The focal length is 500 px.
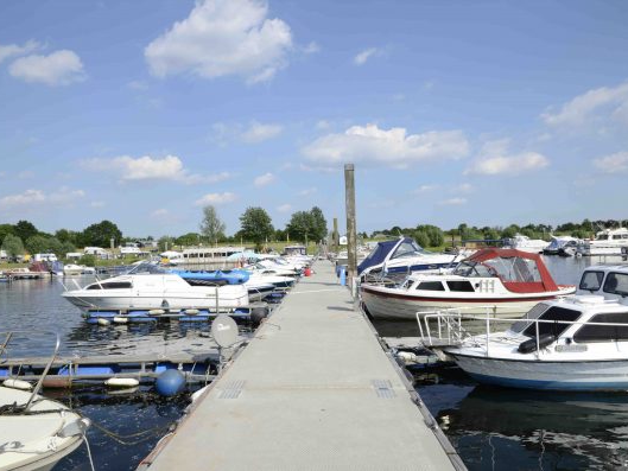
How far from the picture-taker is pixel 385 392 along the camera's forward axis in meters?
7.99

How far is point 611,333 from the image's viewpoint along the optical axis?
1129 cm

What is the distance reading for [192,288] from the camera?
89.4 feet

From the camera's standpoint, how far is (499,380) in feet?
38.0

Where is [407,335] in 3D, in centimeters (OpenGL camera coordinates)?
(377, -402, -2029)

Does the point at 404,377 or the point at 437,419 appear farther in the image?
the point at 437,419

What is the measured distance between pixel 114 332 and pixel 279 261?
90.3ft

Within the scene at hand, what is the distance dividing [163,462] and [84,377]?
920cm

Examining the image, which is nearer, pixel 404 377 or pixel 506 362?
pixel 404 377

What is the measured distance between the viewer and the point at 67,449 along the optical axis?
607 centimetres

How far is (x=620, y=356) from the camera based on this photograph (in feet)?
36.0

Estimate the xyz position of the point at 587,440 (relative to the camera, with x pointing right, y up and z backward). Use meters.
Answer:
(5.13, -3.86, -9.54)

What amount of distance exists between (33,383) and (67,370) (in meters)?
0.87

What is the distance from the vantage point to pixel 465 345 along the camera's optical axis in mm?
12301

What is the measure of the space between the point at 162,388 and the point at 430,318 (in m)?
13.7

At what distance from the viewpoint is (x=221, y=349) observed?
11.9m

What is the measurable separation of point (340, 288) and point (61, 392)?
1509 centimetres

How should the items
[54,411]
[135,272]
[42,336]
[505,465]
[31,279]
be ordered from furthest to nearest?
[31,279] > [135,272] > [42,336] > [505,465] > [54,411]

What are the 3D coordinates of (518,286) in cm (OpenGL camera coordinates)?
(874, -220, -2169)

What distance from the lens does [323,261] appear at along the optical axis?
6090cm

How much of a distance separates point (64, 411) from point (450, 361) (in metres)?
9.46

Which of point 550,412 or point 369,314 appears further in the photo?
point 369,314

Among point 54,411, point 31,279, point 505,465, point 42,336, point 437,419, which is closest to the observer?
point 54,411
